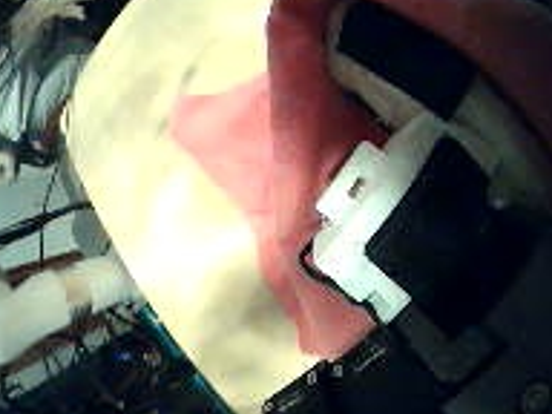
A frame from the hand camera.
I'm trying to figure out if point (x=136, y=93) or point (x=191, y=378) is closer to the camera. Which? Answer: point (x=136, y=93)
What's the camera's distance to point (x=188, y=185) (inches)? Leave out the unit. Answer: 10.2
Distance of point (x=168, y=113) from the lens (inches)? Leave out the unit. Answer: 10.5
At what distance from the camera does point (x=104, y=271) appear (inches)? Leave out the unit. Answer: 11.1
